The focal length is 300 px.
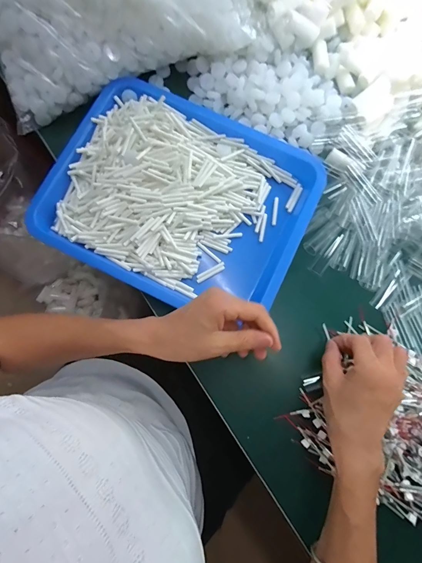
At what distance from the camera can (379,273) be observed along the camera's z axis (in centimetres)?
38.6

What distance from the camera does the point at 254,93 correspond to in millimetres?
424

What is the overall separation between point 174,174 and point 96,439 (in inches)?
12.38

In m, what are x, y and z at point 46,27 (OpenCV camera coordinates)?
(-0.201, -0.310, 0.373)

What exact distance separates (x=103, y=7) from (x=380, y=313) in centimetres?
50.4

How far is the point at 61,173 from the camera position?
1.323 ft

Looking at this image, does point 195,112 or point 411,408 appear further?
point 195,112

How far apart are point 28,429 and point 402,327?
1.333 feet

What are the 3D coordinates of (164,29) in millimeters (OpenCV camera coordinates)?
(-60, -325, 393)

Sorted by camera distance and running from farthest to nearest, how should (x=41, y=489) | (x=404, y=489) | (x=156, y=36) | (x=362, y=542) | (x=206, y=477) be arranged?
(x=206, y=477)
(x=156, y=36)
(x=404, y=489)
(x=362, y=542)
(x=41, y=489)

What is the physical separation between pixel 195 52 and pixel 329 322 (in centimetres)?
42.1

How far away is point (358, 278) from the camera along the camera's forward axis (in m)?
0.397

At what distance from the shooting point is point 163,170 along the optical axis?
0.399 m

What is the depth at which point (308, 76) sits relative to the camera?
17.04 inches

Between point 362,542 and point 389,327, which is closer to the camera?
point 362,542

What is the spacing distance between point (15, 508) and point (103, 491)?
0.064m

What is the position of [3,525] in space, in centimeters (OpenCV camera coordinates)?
(-12.6, 14.8, 18.5)

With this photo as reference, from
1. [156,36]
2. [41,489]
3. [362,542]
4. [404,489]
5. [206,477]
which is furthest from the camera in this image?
[206,477]

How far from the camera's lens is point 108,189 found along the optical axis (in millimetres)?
394

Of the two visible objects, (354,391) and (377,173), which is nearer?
(354,391)

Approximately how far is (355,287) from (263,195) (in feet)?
0.569

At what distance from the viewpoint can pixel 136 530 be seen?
0.784 ft

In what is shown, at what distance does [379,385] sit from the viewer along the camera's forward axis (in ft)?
0.976
